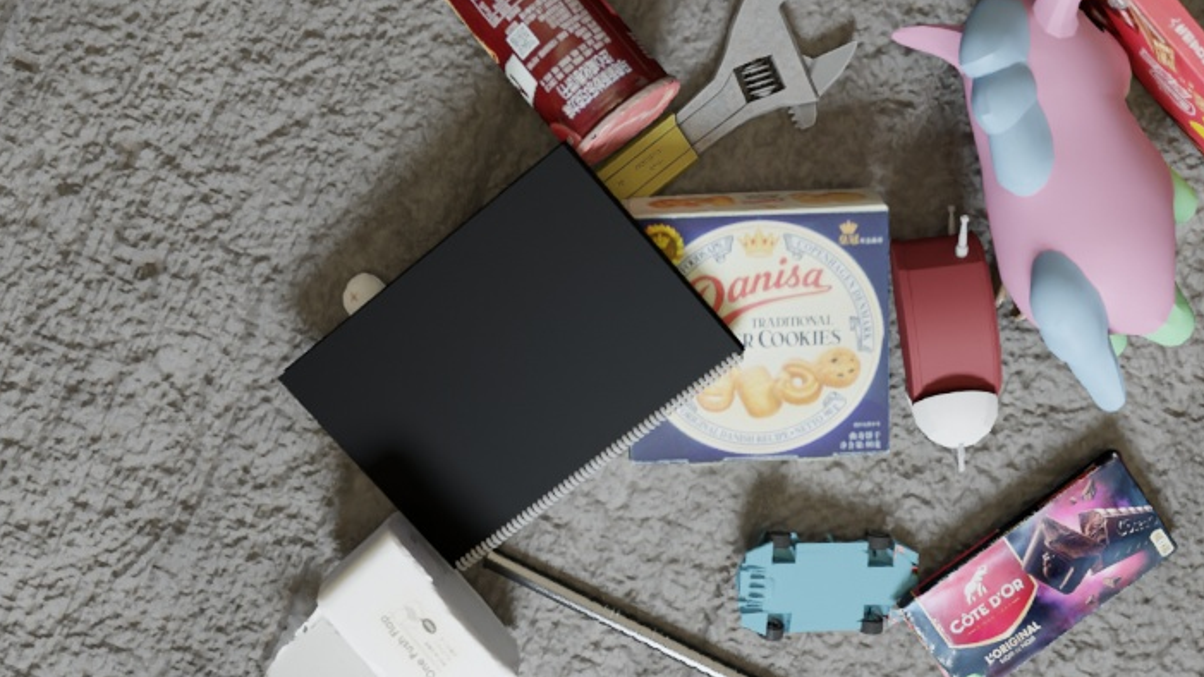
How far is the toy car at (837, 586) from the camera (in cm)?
88.8
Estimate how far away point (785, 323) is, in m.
0.84
